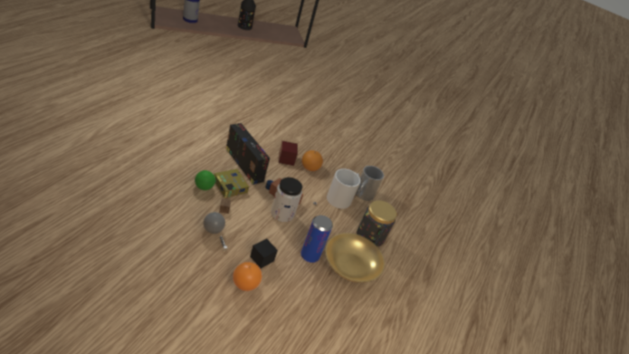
Q1. quick check: the ball at (214, 223) or the box at (247, 153) closer to cam?
A1. Going with the ball.

Q2. Farther one, the spot at pixel (288, 144) or the bowl at (355, 257)?
A2. That's the spot at pixel (288, 144).

Q3. Quick one: depth of the cube at (263, 253)?
A3. It's 3.9 ft away.

Q4. Nearer to camera: the spot at pixel (278, 161), or the spot at pixel (283, 181)?
A4. Should be the spot at pixel (283, 181).

Q5. Which of the spot at pixel (347, 194) or the spot at pixel (467, 89) is the shorter distance from the camera?
A5. That would be the spot at pixel (347, 194).

Q6. From this vantage point, how far off is the spot at pixel (251, 162)?
A6. About 4.6 ft from the camera.

